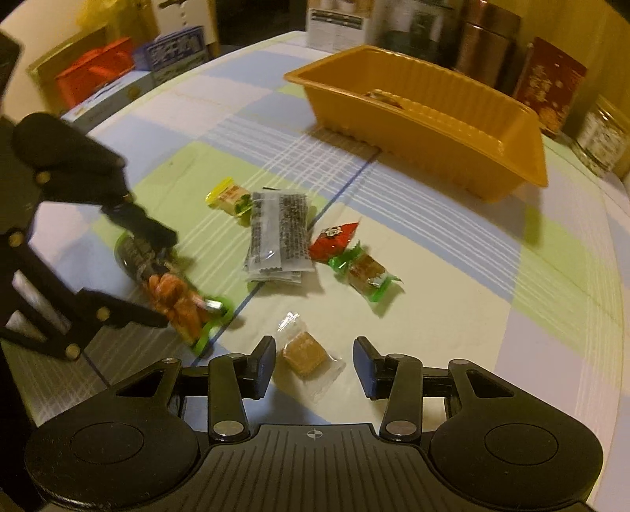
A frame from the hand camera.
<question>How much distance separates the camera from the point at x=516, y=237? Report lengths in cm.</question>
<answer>About 23.3 centimeters from the camera.</answer>
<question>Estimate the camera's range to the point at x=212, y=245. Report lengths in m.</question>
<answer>Estimated at 0.214 meters.</answer>
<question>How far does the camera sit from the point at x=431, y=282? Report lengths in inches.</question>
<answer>It's about 8.0 inches away.</answer>
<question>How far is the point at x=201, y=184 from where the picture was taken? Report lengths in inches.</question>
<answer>It's 9.7 inches away.</answer>
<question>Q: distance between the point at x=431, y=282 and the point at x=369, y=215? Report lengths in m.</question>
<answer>Just about 0.074 meters.</answer>
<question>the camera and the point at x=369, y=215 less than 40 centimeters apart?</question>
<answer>yes</answer>
